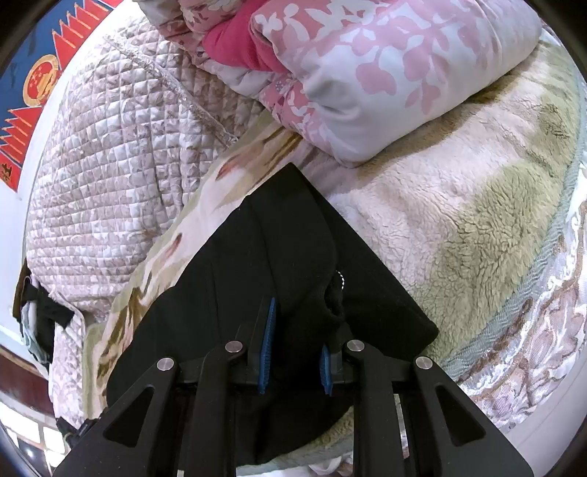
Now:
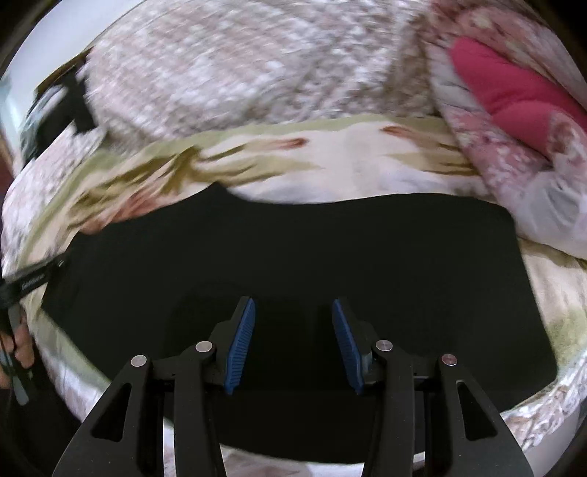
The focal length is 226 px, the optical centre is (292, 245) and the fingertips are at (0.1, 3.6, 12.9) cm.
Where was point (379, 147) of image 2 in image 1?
[213, 203]
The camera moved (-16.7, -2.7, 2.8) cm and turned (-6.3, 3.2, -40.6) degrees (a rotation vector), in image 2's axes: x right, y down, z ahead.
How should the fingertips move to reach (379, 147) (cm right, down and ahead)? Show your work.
Match in image 1: (213, 203)
Lens distortion: too large to triangulate
Depth by eye: about 26.1 cm
Right of the camera: about 11.5 cm
Down from the camera: about -12.9 cm
From the fingertips = (right, down, depth) - fingertips = (11.5, -12.9, 26.1) - (0.1, 3.6, 12.9) = (11.4, -16.5, 13.2) cm
Between the fingers? no
